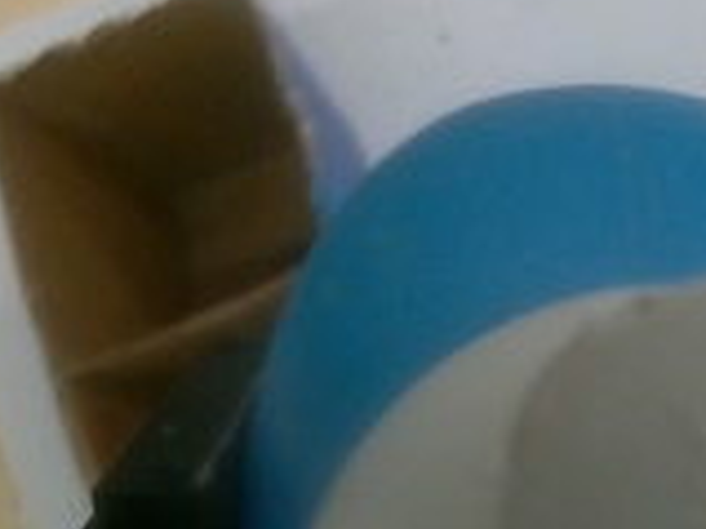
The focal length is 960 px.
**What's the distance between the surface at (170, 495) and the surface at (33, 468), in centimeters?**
My estimate is 43.7 cm.

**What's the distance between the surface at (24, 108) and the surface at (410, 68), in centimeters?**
My estimate is 18.8 cm.

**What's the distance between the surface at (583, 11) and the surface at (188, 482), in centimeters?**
My estimate is 42.0 cm.

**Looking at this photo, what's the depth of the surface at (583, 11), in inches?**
Depth: 18.0 in.

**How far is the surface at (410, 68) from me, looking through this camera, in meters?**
It's roughly 0.472 m from the lens.

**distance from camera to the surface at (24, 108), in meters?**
Maybe 0.355 m.

